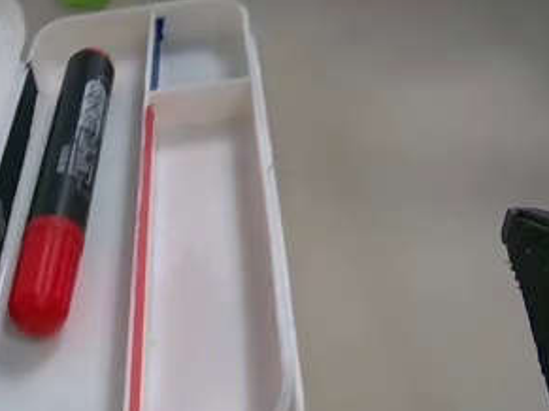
Depth to the red marker @ (51,246), please.
A: 7 inches
B: 16 inches
C: 2 inches
D: 3 inches
Answer: A
Would the red marker @ (51,246) go between two walls 1 inch apart?
A: No
B: Yes
Answer: B
